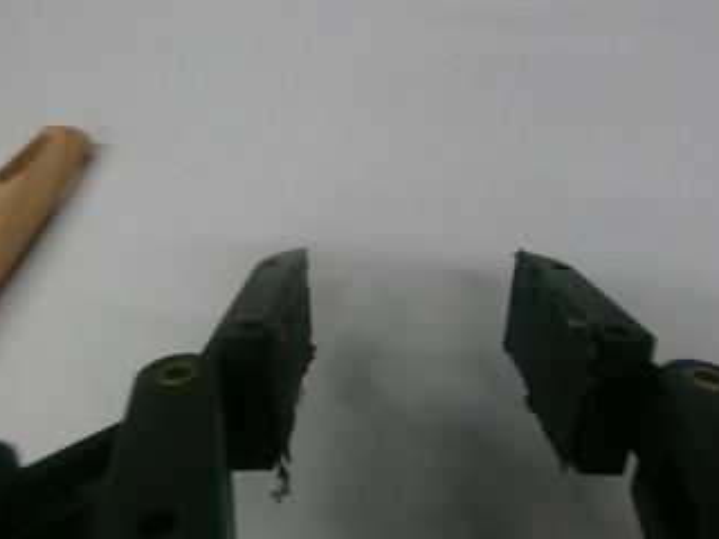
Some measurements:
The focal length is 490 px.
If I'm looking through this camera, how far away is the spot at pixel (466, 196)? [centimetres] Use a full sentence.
The spot at pixel (466, 196) lies at roughly 14.4 centimetres from the camera.
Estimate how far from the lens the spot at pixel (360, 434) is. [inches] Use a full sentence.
The spot at pixel (360, 434) has a depth from the camera of 4.4 inches.
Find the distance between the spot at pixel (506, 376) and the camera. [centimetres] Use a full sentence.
Looking through the camera, the spot at pixel (506, 376) is about 11.6 centimetres away.
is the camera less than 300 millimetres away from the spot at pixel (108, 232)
Yes
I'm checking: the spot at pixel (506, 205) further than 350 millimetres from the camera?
No
